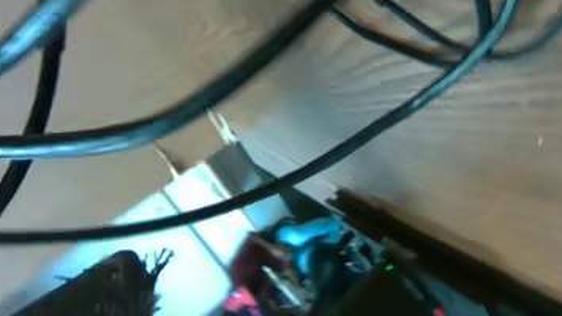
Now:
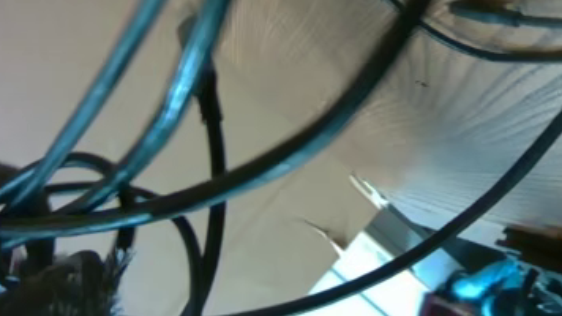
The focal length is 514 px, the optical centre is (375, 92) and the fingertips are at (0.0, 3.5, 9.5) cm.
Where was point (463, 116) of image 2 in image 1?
[327, 81]
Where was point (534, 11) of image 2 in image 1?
[415, 12]
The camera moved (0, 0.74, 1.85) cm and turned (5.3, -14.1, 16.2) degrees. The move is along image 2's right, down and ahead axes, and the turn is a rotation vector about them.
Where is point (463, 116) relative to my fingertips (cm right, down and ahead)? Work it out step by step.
Match in image 1: (327, 81)
Lens distortion: small
Corrected for the turn = (327, 81) rotated by (-5.3, 14.1, -16.2) degrees = (458, 124)
Disparity in y = 124 − 116 = 8 px, too small to triangulate
Estimated depth ≈ 34.3 cm
Right of the camera = (x − centre x) × depth / focal length = (463 − 375) × 34.3 / 514 = 5.9 cm
Down from the camera = (y − centre y) × depth / focal length = (116 − 92) × 34.3 / 514 = 1.6 cm
Offset = (right, down, depth) − fingertips = (5.9, 1.6, 34.3) − (0.0, 3.5, 9.5) = (5.9, -1.9, 24.8) cm
Is that point where the fingertips would close? no
